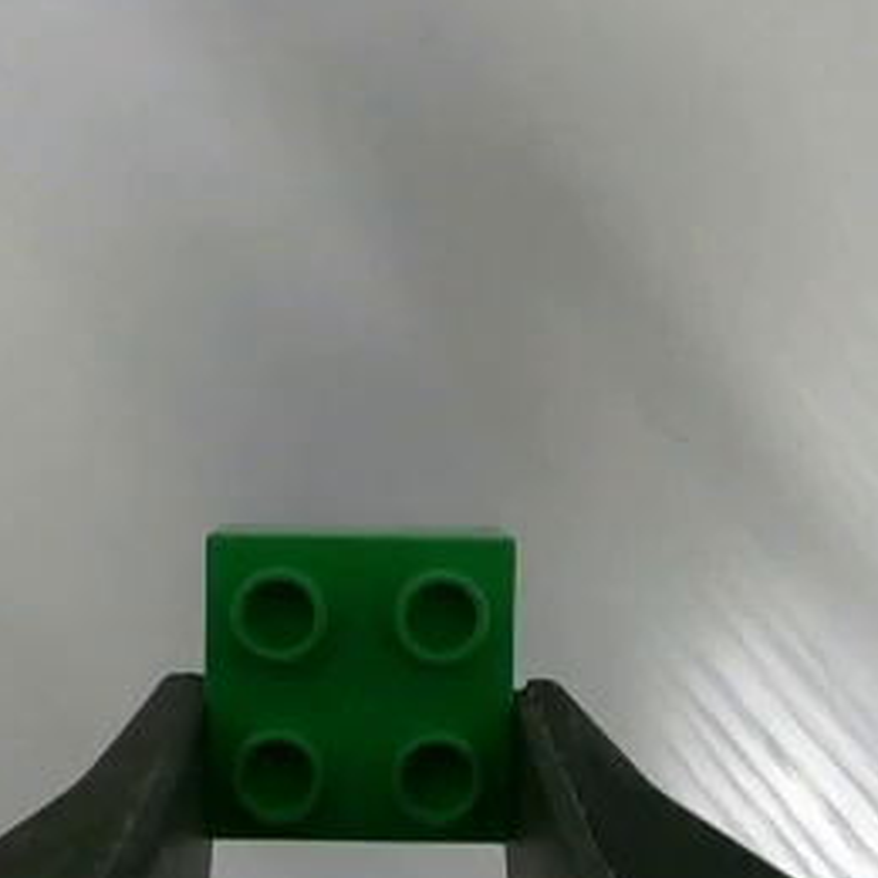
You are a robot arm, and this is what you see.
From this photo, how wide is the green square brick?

3.1 cm

